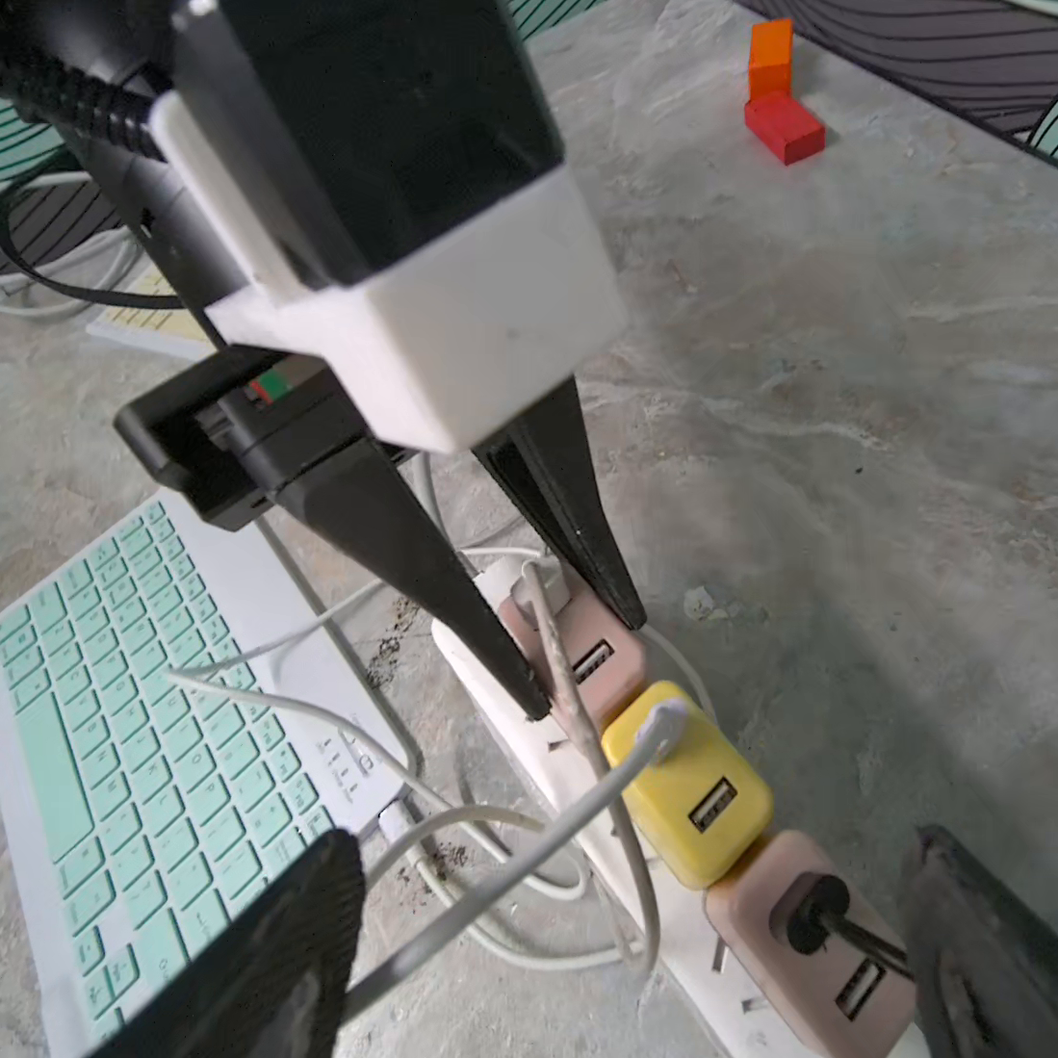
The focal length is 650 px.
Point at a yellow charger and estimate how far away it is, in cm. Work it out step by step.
Pixel: (698, 803)
Edge pixels: (637, 823), (730, 743)
Span in the image = √((730 - 637)² + (823 - 743)²) = 123 px
True span ≈ 3.1 cm
Depth = focal length × true span / span in the image = 650 × 3.1 / 123 = 16.4 cm
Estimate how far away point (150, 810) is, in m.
0.282
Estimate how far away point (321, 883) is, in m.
0.088
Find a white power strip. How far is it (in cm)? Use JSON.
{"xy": [698, 960], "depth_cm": 17.0}
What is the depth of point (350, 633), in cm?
31.1
